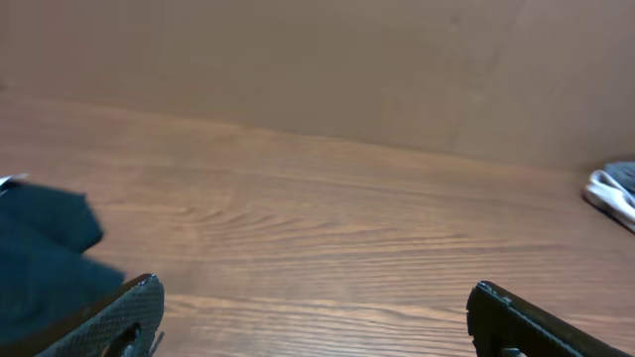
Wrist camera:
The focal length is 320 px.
In the gripper's forward direction, the gap from the tips to the fabric at 54,282 measures ten centimetres.
With respect to the gripper tips, the lateral displacement of the fabric at 54,282 is nineteen centimetres to the left.
